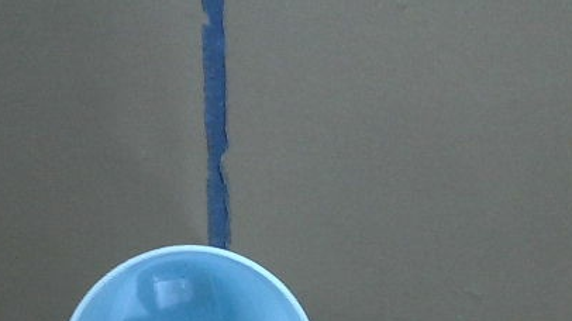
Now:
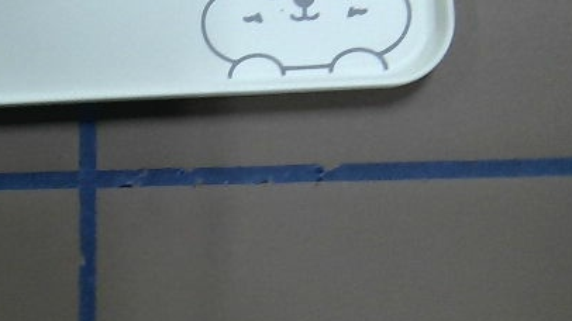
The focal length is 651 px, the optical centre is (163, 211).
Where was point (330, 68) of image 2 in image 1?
out of view
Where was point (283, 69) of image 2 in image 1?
out of view
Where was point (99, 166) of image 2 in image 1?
out of view
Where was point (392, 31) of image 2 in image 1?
out of view
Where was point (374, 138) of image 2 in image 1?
out of view
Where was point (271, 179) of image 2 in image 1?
out of view
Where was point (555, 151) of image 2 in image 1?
out of view
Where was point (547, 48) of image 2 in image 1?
out of view
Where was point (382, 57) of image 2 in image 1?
out of view
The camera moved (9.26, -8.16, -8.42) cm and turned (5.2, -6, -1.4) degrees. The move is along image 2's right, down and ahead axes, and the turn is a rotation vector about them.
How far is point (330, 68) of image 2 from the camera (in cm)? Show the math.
Same point in image 1: out of view, so can't triangulate
Estimated depth ~ 35.5 cm
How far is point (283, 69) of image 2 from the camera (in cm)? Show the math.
Same point in image 1: out of view, so can't triangulate
Estimated depth ~ 35.7 cm
